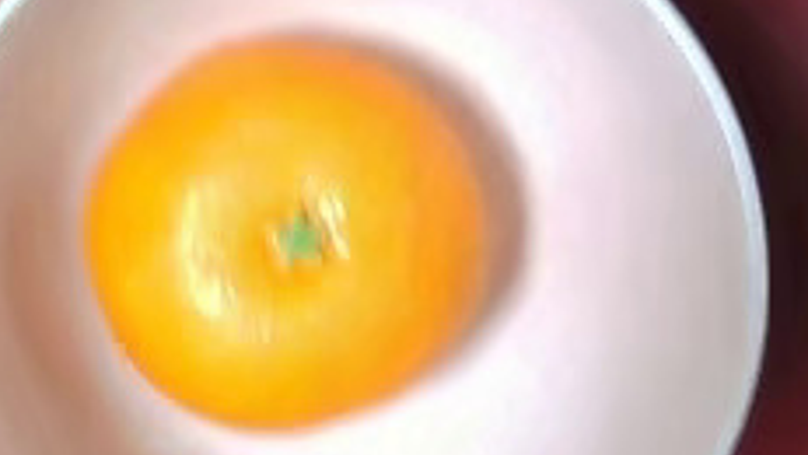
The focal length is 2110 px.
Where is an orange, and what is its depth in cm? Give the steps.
Location: (285, 208)
Edges: (110, 319), (463, 142)
Span in pixels = √((463 − 110)² + (319 − 142)²) = 395 px
Actual span ≈ 7.3 cm
Distance from the camera = focal length × actual span ÷ span in pixels = 2110 × 7.3 ÷ 395 = 39.0 cm
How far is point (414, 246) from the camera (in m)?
0.382
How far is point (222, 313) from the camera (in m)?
0.380
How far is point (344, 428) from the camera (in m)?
0.423
